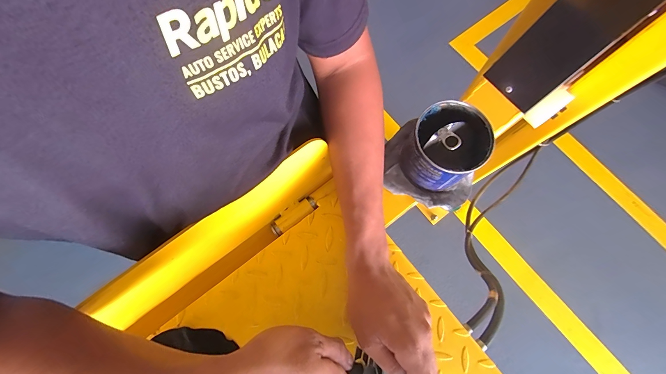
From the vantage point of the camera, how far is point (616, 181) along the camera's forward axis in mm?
1392

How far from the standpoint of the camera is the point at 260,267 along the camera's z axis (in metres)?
0.38

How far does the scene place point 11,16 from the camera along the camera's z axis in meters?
0.12

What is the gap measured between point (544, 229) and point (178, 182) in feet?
6.61

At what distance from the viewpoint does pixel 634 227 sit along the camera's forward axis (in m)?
1.40

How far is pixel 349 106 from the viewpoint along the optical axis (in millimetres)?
330

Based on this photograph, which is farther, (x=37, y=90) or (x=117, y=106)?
(x=117, y=106)

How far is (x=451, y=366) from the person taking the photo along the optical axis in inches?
13.76

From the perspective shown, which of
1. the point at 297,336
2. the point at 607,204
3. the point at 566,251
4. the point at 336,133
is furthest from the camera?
the point at 566,251

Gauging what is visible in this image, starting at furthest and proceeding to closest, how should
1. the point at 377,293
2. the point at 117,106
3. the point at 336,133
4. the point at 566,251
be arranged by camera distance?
the point at 566,251, the point at 336,133, the point at 377,293, the point at 117,106

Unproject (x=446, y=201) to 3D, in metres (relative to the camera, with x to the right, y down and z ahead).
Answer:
(0.170, 0.021, 0.433)

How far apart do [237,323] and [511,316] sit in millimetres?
1494

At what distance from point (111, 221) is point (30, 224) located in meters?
0.05

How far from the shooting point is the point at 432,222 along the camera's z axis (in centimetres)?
137.8

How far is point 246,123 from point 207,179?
2.63 inches

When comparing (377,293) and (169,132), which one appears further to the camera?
(377,293)

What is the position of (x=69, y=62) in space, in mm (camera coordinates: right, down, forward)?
(-130, -62, 143)

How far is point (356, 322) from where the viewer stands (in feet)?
1.02

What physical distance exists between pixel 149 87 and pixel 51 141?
0.194 ft

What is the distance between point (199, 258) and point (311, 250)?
0.474 feet

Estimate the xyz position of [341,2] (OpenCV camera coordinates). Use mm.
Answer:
(7, -165, 258)

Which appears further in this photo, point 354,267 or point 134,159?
point 354,267

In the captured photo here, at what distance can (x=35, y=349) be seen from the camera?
237 mm
